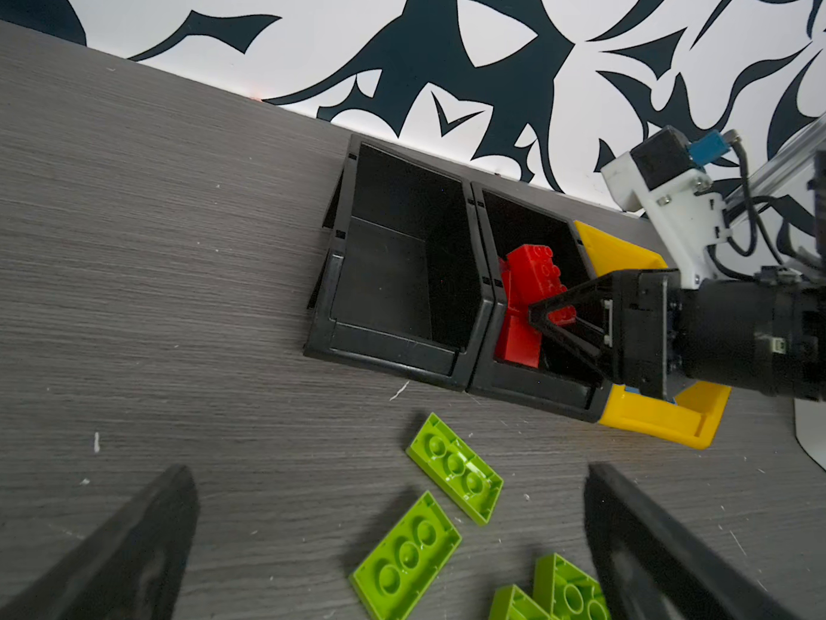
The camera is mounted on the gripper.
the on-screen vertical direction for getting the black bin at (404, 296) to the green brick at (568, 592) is down
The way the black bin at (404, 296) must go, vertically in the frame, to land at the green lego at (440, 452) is down.
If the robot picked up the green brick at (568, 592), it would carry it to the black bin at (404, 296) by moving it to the left in the frame.
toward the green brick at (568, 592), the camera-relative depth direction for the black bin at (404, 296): closer
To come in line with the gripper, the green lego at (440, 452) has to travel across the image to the left.
